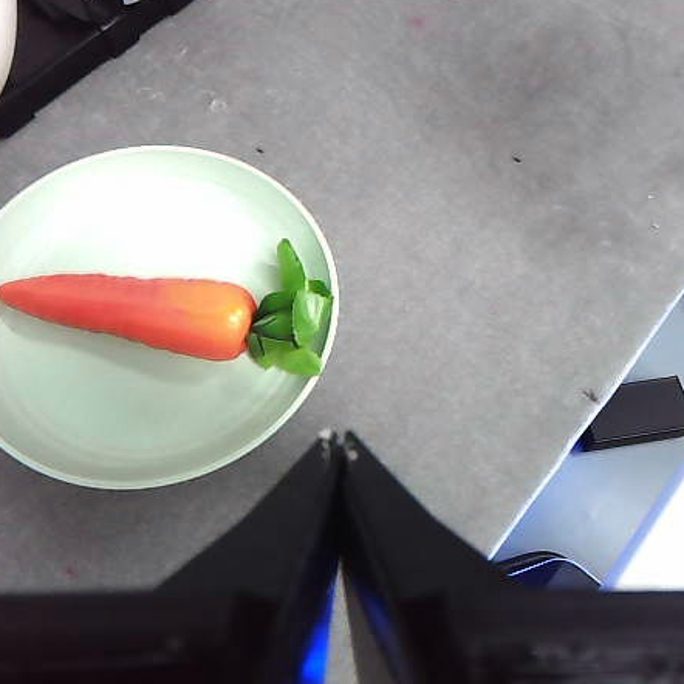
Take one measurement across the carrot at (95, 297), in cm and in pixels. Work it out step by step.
True size ≈ 13.2 cm
Edges: (8, 282), (250, 326)
Apparent size = sqrt((250 - 8)^2 + (326 - 282)^2) = 246 px
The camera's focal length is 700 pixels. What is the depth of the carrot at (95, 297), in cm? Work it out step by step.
Depth = focal length * true size / apparent size = 700 * 13.2 / 246 = 37.6 cm
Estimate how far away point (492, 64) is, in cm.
49.5
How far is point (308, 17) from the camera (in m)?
0.506
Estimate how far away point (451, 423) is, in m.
0.376
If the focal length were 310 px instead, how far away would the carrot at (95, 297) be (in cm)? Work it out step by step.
Depth = focal length * true size / apparent size = 310 * 13.2 / 246 = 16.6 cm
